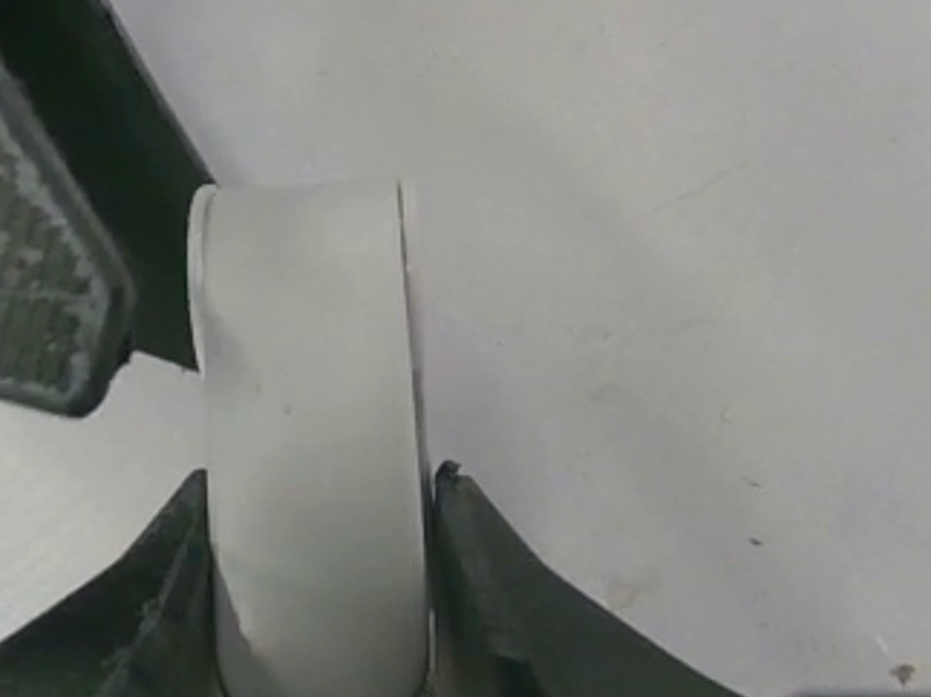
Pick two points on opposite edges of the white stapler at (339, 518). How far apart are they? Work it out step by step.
Real span ≈ 2.3 cm
Endpoints: (210, 529), (425, 512)
Apparent span = sqrt((425 - 210)^2 + (529 - 512)^2) = 216 px
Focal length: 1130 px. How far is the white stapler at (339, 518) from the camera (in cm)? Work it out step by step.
Depth = focal length * real span / apparent span = 1130 * 2.3 / 216 = 12.0 cm
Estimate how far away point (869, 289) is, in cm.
23.3
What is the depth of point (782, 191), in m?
0.242
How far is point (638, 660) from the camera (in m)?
0.086
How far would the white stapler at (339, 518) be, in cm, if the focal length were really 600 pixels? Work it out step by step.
Depth = focal length * real span / apparent span = 600 * 2.3 / 216 = 6.4 cm
